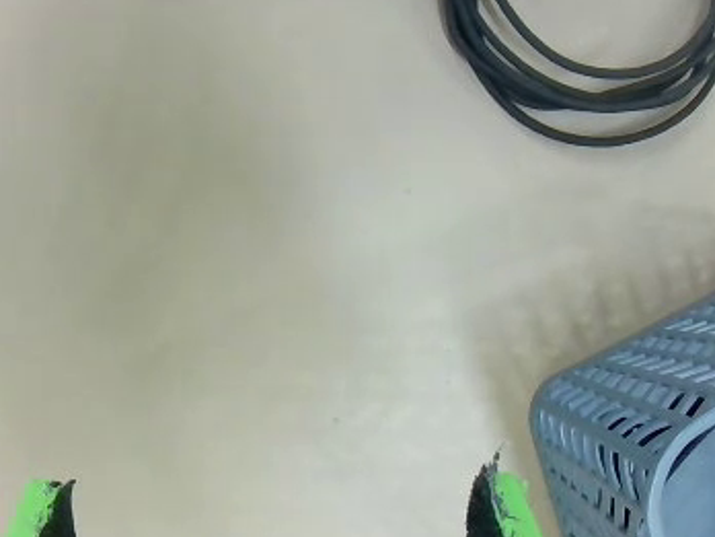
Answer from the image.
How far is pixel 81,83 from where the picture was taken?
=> Its depth is about 286mm.
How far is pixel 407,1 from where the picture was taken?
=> Its depth is about 305mm.
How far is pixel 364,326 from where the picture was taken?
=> Its depth is about 307mm.
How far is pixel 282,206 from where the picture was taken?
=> Its depth is about 300mm.
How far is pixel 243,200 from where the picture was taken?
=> Its depth is about 298mm.
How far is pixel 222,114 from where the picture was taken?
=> Its depth is about 295mm.
